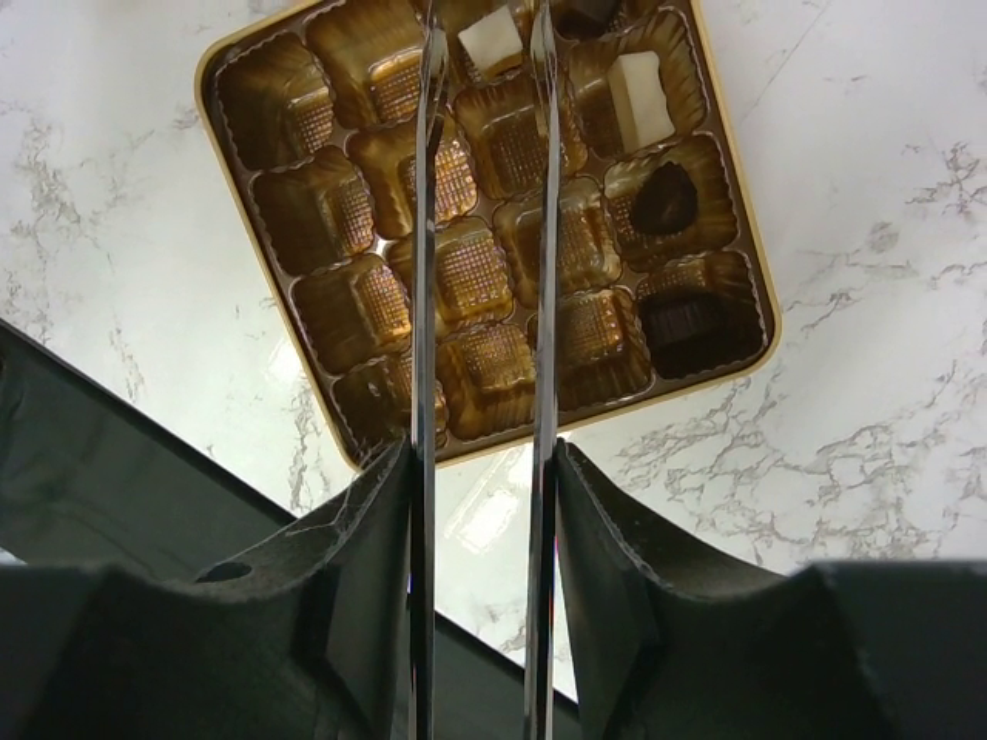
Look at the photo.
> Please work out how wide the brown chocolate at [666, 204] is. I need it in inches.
0.9 in
